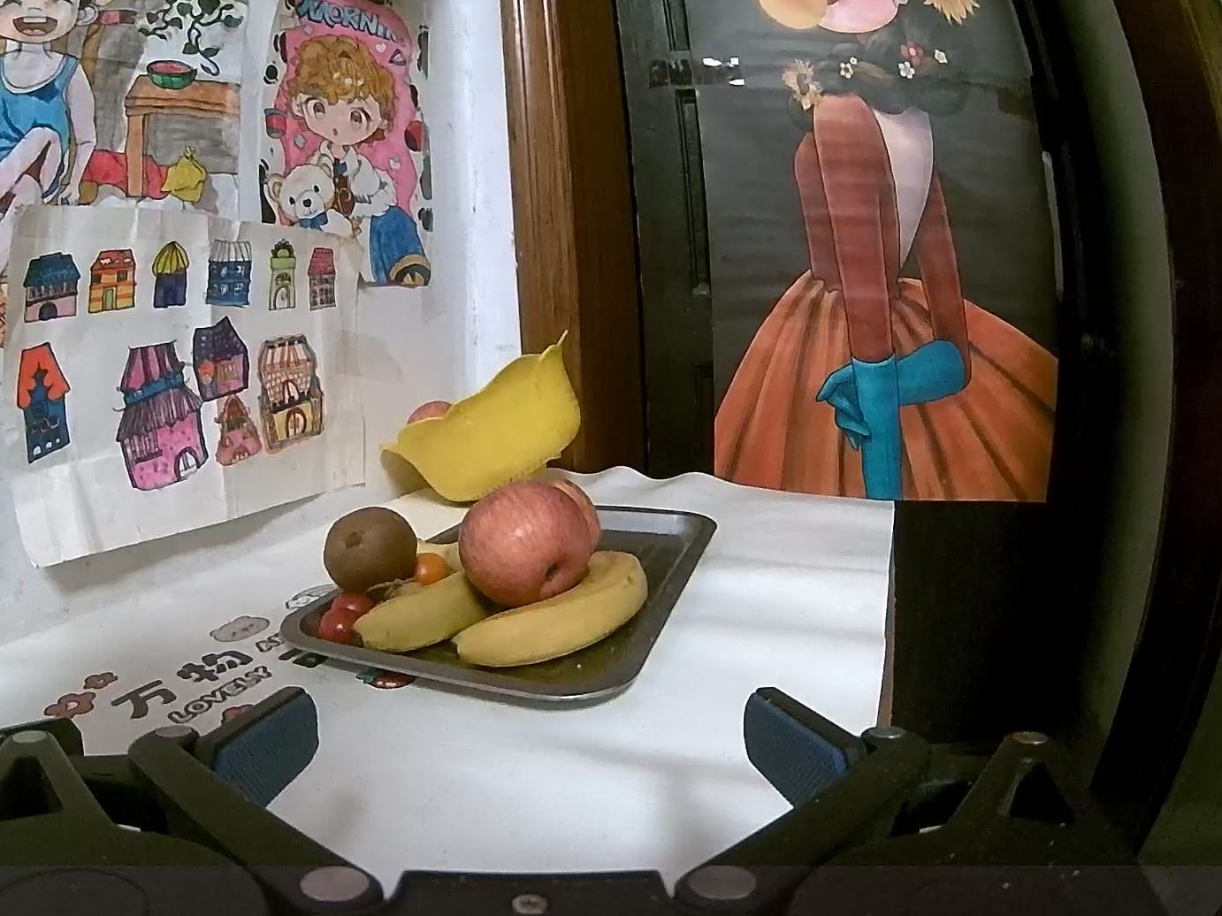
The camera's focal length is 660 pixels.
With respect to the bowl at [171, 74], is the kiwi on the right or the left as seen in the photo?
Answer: right
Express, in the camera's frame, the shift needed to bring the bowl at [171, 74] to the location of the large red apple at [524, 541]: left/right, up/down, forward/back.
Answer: right: 0.295 m, down: 0.384 m, back: 0.062 m
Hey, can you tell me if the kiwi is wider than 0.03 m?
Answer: yes
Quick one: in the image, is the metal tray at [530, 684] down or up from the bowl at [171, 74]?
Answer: down
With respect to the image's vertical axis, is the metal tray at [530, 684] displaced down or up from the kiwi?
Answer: down
